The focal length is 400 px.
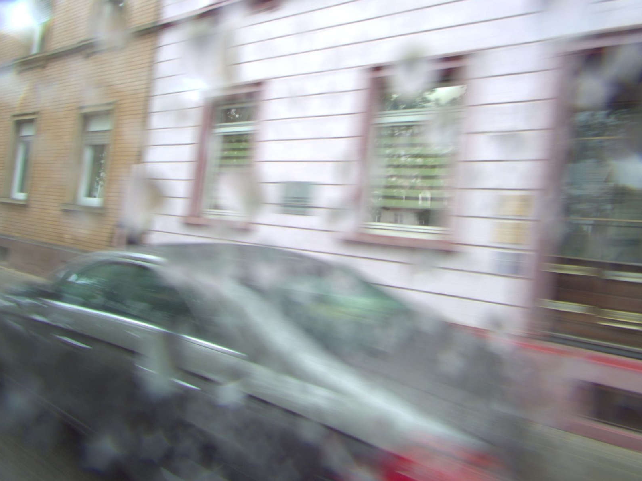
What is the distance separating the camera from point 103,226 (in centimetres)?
733

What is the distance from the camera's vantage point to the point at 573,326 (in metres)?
3.82

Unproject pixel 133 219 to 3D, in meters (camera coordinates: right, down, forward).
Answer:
(-2.88, -0.30, 6.02)

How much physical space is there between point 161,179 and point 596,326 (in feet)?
20.4

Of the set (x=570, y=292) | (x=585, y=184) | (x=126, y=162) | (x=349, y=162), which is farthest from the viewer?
(x=126, y=162)

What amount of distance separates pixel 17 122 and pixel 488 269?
10.9m

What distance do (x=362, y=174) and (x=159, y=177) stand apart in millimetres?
3726

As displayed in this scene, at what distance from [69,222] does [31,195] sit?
1.74 metres

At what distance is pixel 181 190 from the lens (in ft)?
20.8

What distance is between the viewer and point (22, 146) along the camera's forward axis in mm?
9632

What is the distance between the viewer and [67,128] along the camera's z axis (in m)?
8.23

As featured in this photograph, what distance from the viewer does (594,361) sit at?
3.49 meters

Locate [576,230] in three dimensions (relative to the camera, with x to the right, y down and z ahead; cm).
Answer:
(384, -14, 605)

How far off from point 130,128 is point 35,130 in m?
3.51

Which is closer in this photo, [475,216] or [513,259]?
[513,259]

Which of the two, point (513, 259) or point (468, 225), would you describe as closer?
point (513, 259)

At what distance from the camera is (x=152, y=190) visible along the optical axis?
670 centimetres

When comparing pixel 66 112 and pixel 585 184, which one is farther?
pixel 66 112

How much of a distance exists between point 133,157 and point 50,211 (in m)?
2.81

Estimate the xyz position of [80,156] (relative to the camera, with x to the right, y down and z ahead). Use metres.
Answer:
(-4.93, -1.65, 8.04)

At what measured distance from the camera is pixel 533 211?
3865mm

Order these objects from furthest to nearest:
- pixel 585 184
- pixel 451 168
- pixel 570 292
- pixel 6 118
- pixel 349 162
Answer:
pixel 6 118 > pixel 585 184 > pixel 349 162 > pixel 451 168 > pixel 570 292

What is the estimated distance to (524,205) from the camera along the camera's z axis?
12.9 feet
